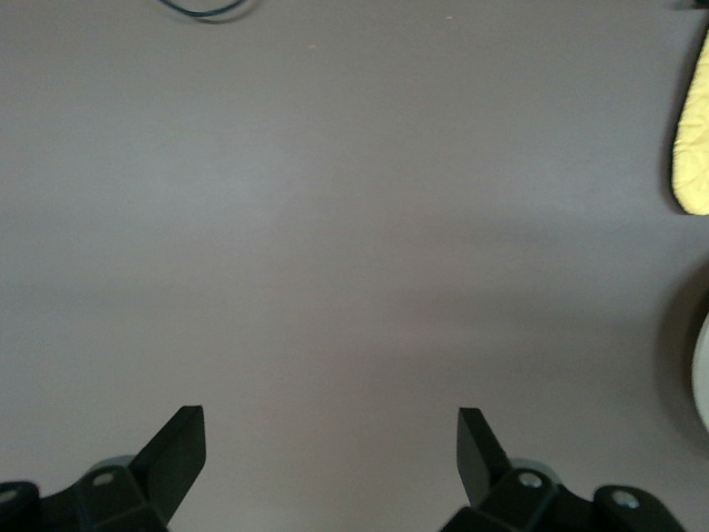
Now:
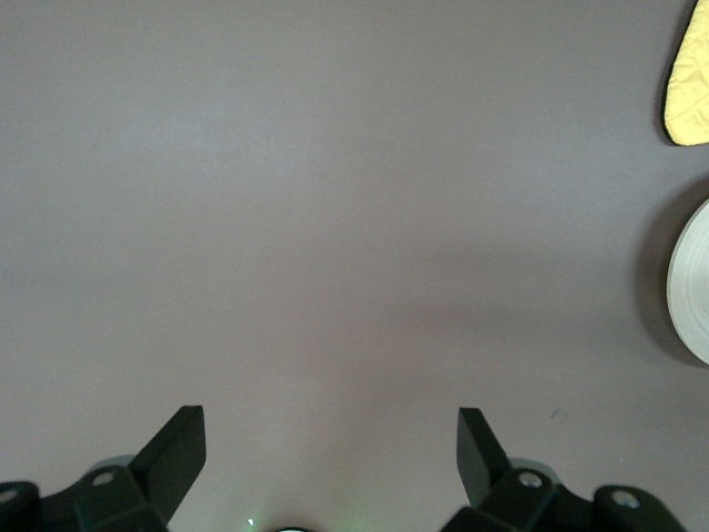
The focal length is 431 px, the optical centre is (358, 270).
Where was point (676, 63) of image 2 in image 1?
[681, 123]
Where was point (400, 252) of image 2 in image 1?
[375, 355]
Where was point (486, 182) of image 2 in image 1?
[470, 270]
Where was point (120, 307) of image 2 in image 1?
[61, 432]
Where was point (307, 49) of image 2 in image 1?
[252, 134]
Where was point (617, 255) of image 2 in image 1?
[630, 343]
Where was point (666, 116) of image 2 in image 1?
[675, 184]
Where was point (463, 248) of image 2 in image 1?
[448, 347]
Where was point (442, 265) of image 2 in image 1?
[425, 367]
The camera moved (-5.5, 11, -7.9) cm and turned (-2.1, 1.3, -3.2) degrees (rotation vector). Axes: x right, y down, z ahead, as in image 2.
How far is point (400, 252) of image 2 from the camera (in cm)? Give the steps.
Same point in image 1: (375, 355)
Lens distortion: small
With the camera's turn undone = (375, 355) rotated by (2.1, -1.3, 3.2) degrees = (361, 339)
Shift in y = 339 - 252 = 87 px
Pixels from centre = 339 - 270 = 69 px
Depth = (focal length * move down - pixels from centre * move ahead) / shift = (431 * 11 - 69 * (-7.9)) / 87 = (4741 - (-545.1)) / 87 = 5286.1 / 87 = 60.8 cm
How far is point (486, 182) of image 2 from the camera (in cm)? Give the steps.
Same point in image 1: (470, 270)
Lens distortion: small
With the camera's turn undone = (470, 270) rotated by (2.1, -1.3, 3.2) degrees = (460, 260)
Shift in y = 260 - 182 = 78 px
Pixels from centre = 260 - 270 = -10 px
Depth = (focal length * move down - pixels from centre * move ahead) / shift = (431 * 11 - (-10) * (-7.9)) / 78 = (4741 - 79) / 78 = 4662 / 78 = 59.8 cm
